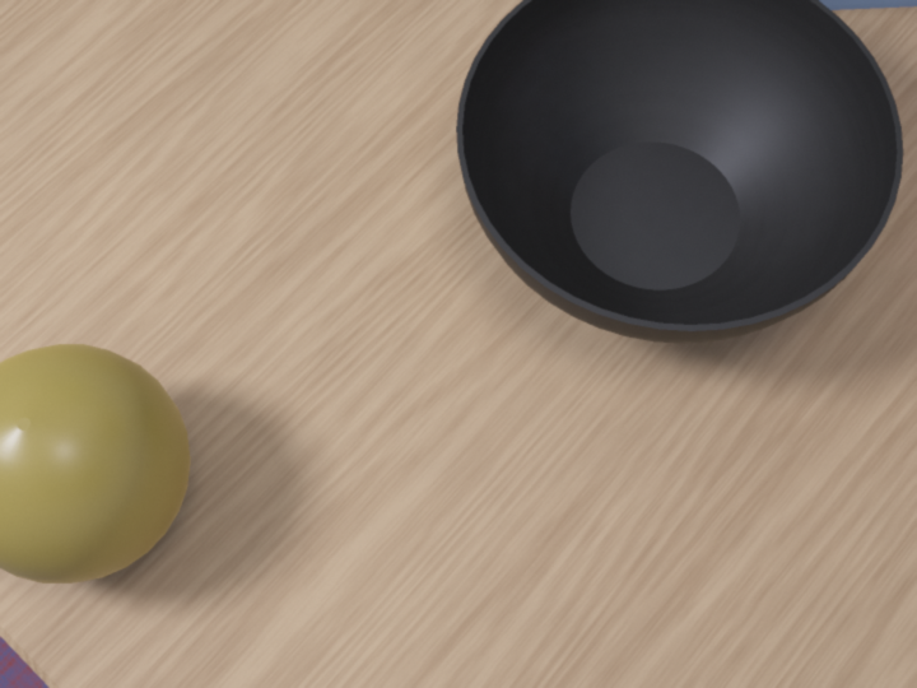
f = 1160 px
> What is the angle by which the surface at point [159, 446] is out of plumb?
27°.
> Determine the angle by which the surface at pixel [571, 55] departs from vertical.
34°.
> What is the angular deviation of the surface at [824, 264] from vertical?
31°.
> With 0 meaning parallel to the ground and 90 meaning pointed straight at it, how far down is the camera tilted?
67°.
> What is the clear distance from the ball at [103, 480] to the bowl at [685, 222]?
8.6 cm.
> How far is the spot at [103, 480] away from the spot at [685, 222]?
17.2 cm.
